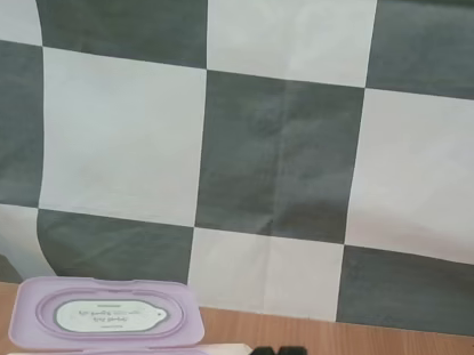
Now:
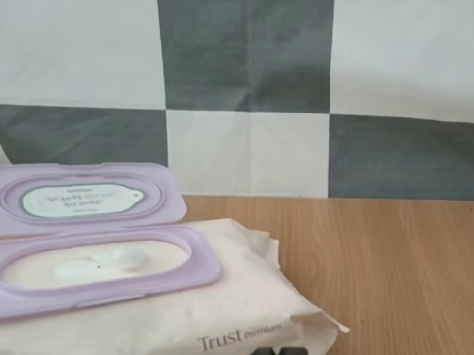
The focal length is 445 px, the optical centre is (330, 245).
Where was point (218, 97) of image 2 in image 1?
[244, 221]
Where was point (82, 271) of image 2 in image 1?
out of view
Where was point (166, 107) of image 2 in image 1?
[194, 225]
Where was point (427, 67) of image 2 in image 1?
[436, 213]
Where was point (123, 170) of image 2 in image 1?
[151, 288]
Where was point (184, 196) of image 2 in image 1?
[201, 312]
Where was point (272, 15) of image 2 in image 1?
[301, 157]
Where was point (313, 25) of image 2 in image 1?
[336, 168]
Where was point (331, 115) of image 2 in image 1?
[345, 246]
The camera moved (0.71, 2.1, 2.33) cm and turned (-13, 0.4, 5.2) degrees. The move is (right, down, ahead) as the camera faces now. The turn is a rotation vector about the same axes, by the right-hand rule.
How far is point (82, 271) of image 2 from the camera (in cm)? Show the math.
In image 1: out of view, so can't triangulate
Estimated depth ≈ 21.3 cm
